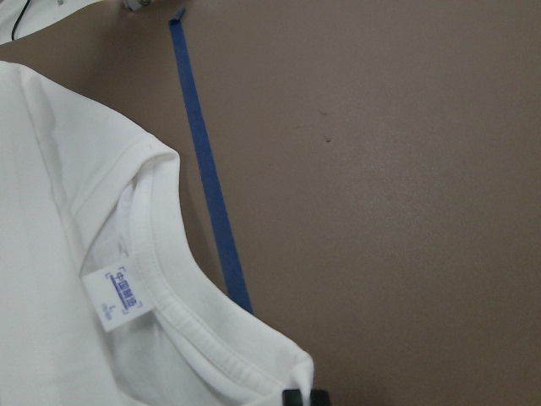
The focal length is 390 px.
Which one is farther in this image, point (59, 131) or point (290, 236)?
point (59, 131)

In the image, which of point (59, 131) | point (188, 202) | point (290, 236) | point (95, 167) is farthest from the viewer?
point (59, 131)

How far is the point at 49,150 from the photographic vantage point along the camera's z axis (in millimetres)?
271

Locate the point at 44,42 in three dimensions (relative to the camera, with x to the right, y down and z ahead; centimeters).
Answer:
(-19.6, -13.7, 33.6)

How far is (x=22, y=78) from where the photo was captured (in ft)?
1.040

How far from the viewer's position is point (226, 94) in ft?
0.877

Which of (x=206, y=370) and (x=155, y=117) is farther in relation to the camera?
(x=155, y=117)

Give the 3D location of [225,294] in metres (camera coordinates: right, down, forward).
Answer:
(-0.024, 0.047, 0.199)

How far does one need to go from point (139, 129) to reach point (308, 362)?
0.602 ft

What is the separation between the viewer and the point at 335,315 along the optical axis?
7.26 inches

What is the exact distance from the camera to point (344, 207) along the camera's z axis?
21.1 cm

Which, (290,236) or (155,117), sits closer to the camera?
(290,236)

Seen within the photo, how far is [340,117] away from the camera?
24.1cm

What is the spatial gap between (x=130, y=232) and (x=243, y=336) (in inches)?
3.56

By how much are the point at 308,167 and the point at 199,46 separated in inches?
5.56

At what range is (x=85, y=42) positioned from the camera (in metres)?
0.324

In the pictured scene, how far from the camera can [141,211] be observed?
0.229 metres

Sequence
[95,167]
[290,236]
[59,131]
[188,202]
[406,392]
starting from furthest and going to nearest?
[59,131] > [95,167] > [188,202] > [290,236] > [406,392]

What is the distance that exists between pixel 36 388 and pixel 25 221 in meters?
0.103

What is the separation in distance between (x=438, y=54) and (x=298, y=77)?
0.091 meters

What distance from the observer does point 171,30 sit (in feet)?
1.022

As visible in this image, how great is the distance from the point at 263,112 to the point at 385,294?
0.449 ft

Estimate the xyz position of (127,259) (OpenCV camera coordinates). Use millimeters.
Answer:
(-79, 32, 214)
